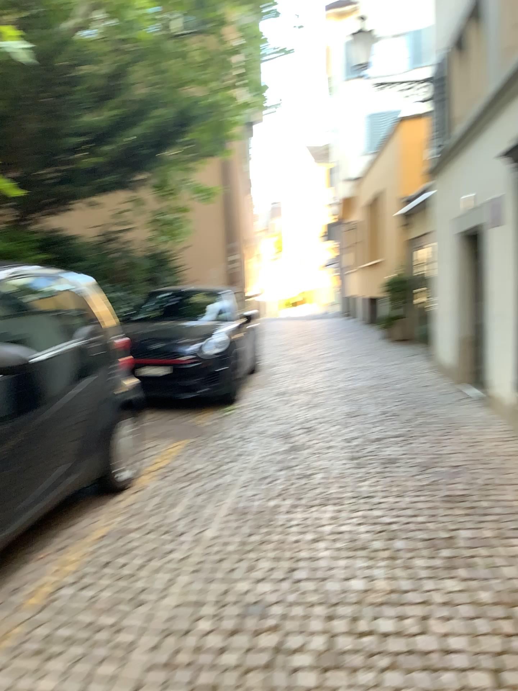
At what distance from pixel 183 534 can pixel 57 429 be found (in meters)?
0.91

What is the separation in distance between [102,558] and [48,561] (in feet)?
0.88

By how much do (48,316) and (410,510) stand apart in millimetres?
2503

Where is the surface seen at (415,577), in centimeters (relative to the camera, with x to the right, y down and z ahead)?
(70, 107, 256)

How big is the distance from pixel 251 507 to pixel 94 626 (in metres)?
1.36

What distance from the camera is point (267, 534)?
10.3 ft

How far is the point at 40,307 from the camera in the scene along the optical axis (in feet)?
11.9

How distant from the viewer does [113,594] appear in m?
2.62

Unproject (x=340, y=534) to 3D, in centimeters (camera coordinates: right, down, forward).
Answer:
(44, 105, 308)

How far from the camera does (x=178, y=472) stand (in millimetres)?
4324

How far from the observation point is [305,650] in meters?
2.12

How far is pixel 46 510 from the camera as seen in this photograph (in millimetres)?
3336

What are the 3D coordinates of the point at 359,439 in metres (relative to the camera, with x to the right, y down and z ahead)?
(0.86, 0.87, 4.92)

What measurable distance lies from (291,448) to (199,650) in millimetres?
2705

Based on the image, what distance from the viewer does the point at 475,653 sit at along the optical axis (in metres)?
2.05

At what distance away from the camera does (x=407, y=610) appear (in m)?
2.32

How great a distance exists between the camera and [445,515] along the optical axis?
3.23 meters
